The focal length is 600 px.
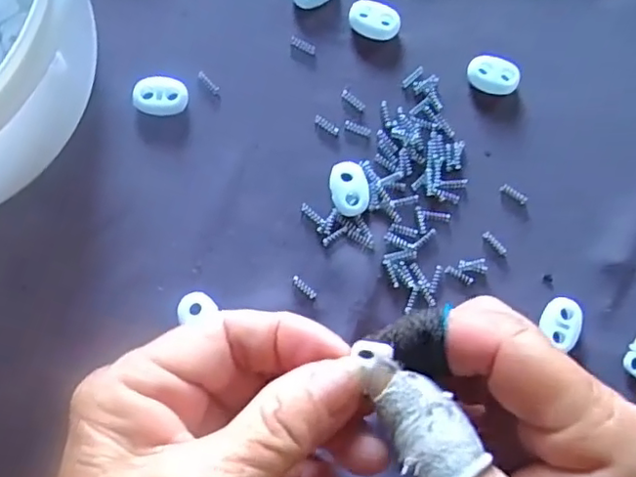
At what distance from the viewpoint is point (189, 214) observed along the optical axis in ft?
0.805

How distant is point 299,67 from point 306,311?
4.15 inches

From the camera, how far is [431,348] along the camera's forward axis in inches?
6.67

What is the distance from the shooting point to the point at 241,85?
258mm

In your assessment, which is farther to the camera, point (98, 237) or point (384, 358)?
point (98, 237)

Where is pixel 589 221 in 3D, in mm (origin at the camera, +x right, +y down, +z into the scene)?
(114, -7, 254)

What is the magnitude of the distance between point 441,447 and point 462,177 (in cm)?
13.0

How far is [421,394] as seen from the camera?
0.166 meters

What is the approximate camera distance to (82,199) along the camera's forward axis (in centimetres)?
24.2

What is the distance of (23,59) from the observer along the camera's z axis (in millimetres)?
177

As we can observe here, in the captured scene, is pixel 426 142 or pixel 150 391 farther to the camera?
pixel 426 142

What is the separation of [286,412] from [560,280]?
14.3 centimetres

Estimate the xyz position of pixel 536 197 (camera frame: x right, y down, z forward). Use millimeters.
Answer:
(93, -17, 257)

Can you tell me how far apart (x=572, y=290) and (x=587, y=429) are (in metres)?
0.107

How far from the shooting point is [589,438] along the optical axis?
0.502ft

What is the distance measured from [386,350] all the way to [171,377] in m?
0.063

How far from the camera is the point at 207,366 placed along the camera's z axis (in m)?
0.180

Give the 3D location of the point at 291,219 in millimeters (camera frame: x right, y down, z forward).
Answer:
(-11, -8, 248)

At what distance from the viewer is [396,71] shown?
26.3 cm

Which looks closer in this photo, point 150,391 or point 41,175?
point 150,391

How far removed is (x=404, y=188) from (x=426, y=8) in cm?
8.3
